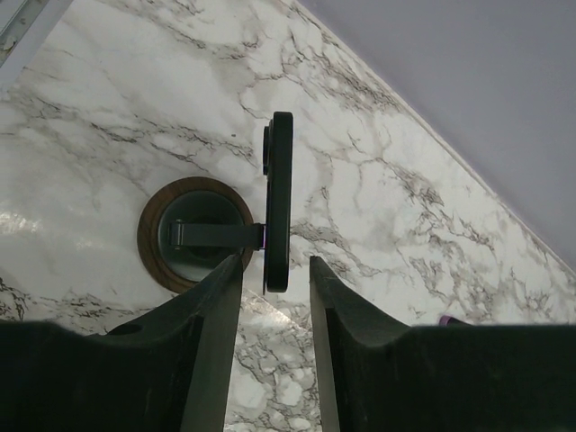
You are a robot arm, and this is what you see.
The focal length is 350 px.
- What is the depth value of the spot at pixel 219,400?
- 9.9 cm
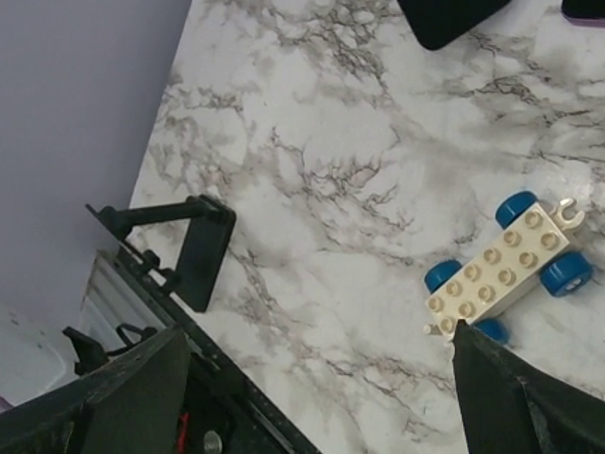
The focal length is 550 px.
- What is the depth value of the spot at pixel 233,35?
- 62.1 cm
